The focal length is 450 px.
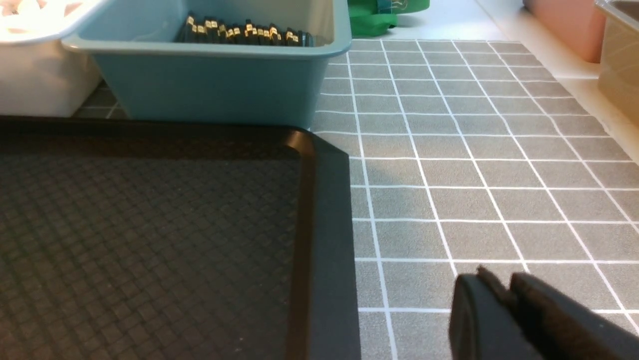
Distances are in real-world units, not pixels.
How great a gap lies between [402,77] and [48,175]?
0.389m

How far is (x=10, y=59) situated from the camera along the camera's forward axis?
0.368 metres

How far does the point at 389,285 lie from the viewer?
305 millimetres

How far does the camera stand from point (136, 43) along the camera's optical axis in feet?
1.179

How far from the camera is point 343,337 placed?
23.6 centimetres

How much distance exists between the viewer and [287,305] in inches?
10.81

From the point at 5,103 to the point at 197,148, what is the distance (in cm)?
18.0

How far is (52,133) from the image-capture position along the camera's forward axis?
1.347 ft

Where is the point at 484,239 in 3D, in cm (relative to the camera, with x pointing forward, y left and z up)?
(34.1, -11.7, -3.8)

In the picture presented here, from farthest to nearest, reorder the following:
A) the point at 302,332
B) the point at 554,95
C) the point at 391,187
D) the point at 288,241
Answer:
the point at 554,95 > the point at 391,187 > the point at 288,241 > the point at 302,332

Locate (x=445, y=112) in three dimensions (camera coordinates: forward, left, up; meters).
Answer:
(0.490, -0.125, 0.081)

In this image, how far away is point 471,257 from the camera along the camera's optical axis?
1.070 feet

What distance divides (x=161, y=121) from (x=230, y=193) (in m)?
0.119

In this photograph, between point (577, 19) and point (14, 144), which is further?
point (577, 19)

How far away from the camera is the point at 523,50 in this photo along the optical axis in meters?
0.632

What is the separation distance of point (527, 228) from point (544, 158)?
0.108 meters

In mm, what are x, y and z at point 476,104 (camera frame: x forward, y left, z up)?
(504, -163, 93)

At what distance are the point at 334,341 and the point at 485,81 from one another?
1.389 ft

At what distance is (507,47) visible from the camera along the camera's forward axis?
63.7 cm

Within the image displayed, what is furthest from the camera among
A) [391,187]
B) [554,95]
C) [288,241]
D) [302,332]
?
[554,95]

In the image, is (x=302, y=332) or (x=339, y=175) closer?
(x=302, y=332)

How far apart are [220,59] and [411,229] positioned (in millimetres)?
203

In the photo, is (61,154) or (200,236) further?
(61,154)
